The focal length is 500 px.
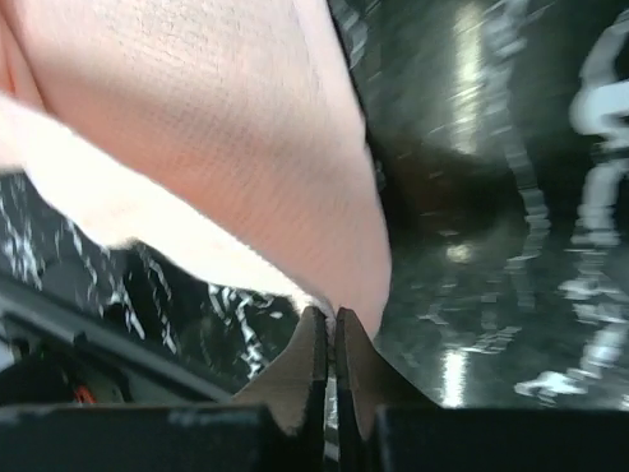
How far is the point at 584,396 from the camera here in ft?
0.564

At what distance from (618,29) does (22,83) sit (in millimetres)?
282

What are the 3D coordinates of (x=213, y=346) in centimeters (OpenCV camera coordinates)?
(-6.2, 6.8, 30.8)

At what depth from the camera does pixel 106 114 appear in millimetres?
262

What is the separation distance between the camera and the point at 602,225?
147 millimetres

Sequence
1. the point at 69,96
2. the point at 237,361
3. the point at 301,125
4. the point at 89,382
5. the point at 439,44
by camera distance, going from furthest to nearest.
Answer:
1. the point at 89,382
2. the point at 237,361
3. the point at 69,96
4. the point at 301,125
5. the point at 439,44

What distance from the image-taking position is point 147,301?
1.100ft

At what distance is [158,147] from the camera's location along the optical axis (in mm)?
246

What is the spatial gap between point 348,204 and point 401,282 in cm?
3.8

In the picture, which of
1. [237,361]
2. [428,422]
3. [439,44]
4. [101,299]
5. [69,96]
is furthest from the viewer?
[101,299]

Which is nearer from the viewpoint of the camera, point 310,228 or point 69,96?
point 310,228

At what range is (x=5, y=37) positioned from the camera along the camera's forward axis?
0.276 metres

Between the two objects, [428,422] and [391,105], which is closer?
[428,422]

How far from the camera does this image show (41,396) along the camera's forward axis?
42.7 cm

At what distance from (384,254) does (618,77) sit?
101mm

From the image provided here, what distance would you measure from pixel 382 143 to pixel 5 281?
44.7cm

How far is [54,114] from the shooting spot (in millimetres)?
283

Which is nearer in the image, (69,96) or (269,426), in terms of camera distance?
(269,426)

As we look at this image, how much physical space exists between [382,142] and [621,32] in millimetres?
80

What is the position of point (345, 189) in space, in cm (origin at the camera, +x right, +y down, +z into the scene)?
(1.2, -1.8, 19.8)

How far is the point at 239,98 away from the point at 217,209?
53mm

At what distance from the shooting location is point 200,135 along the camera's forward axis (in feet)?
0.751

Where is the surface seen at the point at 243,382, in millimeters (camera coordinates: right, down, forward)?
(-44, 89, 305)
